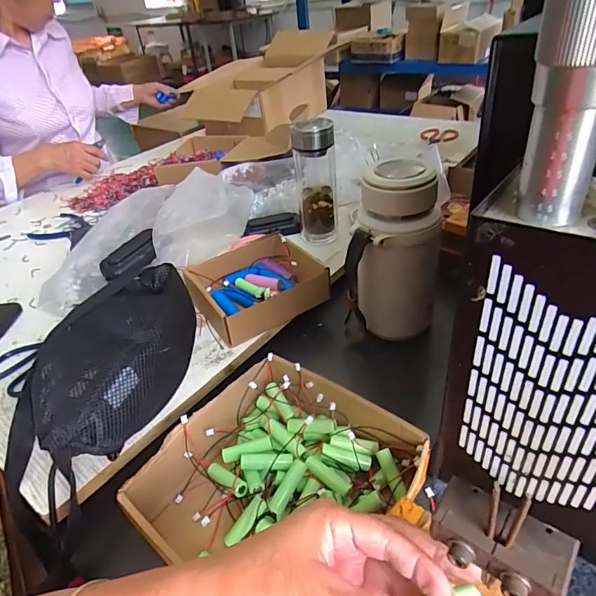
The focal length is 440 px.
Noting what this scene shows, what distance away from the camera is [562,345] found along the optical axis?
0.430 feet

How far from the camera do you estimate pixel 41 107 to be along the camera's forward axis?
3.748 ft

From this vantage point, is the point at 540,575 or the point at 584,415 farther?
the point at 540,575

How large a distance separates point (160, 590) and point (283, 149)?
793 millimetres

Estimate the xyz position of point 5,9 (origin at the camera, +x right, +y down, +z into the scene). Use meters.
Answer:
(-0.741, -0.732, 1.106)

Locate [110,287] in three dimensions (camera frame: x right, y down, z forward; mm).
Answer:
(-232, -13, 539)

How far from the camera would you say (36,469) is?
431 millimetres

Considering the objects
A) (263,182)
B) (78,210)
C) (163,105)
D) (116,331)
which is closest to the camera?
(116,331)

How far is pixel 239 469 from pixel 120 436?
0.380 ft

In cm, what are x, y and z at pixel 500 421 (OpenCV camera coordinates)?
(7.6, 4.6, 16.4)

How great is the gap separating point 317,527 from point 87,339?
0.352 m

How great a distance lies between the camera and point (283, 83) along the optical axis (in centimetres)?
114.1

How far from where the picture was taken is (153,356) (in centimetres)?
47.1

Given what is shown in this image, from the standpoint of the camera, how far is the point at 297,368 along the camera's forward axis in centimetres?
46.1

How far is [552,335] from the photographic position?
0.131 m

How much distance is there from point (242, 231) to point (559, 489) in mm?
657

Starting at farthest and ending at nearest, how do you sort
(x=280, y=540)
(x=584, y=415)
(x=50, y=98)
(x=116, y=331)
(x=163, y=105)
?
1. (x=163, y=105)
2. (x=50, y=98)
3. (x=116, y=331)
4. (x=280, y=540)
5. (x=584, y=415)

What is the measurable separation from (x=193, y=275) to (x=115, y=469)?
276 mm

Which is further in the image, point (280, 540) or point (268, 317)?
point (268, 317)

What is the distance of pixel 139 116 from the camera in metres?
1.532

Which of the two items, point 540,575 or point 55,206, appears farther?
point 55,206

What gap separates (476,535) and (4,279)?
83.0cm

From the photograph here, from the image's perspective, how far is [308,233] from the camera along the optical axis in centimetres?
76.5
